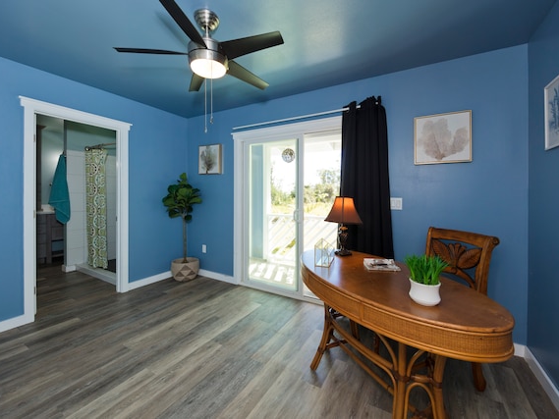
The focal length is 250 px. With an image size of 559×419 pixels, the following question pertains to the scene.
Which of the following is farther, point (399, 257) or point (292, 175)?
point (292, 175)

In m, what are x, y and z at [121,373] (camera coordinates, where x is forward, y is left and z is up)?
(1.80, 1.17, -1.21)

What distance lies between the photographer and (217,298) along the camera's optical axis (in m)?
3.14

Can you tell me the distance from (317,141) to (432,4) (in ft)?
9.00

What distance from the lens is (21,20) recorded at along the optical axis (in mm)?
1741

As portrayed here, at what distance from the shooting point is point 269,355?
2.06m

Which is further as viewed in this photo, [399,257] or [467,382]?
[399,257]

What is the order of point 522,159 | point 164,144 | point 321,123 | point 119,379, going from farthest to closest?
point 164,144
point 321,123
point 522,159
point 119,379

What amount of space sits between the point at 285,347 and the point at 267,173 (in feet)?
7.23

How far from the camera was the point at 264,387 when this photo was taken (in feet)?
5.65

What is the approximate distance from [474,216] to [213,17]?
266cm

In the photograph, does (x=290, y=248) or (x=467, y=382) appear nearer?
(x=467, y=382)

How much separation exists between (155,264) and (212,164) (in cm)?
175

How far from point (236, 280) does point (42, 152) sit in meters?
4.55

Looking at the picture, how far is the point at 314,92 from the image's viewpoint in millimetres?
3009

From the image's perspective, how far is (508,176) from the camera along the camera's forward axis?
2.18m

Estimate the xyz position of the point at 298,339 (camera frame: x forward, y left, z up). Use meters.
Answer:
(2.31, -0.17, -1.19)

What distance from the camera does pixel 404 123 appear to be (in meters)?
2.54

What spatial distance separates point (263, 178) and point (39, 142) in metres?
4.35

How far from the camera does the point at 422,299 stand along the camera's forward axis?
3.90ft

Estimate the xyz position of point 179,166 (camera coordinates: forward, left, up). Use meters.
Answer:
(4.00, 1.64, 0.70)

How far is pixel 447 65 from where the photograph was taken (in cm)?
237

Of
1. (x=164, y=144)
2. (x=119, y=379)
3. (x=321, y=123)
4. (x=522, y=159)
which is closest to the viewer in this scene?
(x=119, y=379)
